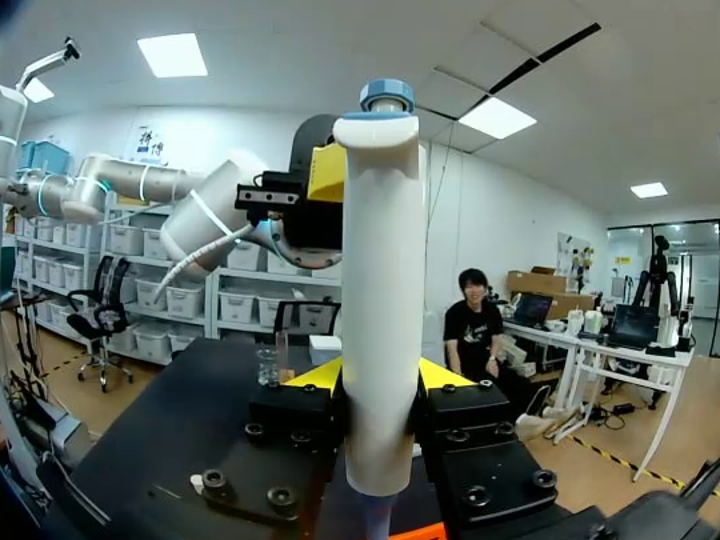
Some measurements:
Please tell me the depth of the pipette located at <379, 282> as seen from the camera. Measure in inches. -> 3.1 in
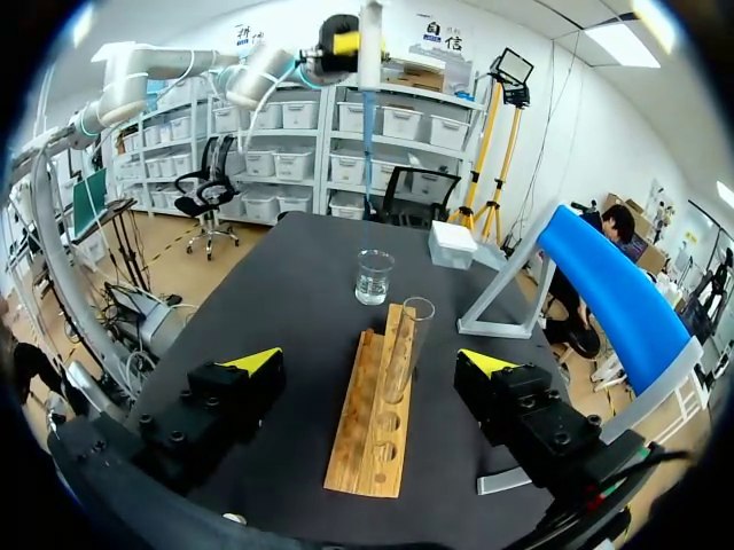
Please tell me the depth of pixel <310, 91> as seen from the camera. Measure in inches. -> 68.2 in
